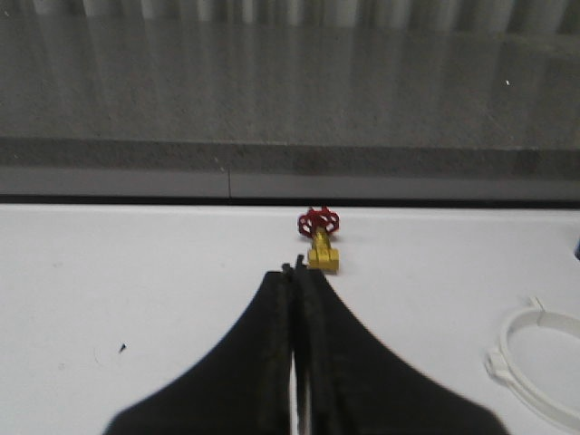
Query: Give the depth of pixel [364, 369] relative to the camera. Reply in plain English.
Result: The z-distance from the camera to pixel [364, 369] is 7.3 centimetres.
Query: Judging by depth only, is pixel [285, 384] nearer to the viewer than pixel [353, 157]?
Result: Yep.
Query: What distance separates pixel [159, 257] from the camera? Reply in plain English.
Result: In camera coordinates, pixel [159, 257] has a depth of 52.1 centimetres.
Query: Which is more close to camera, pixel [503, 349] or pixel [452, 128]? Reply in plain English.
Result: Pixel [503, 349] and pixel [452, 128] differ in depth, and the closer of them is pixel [503, 349].
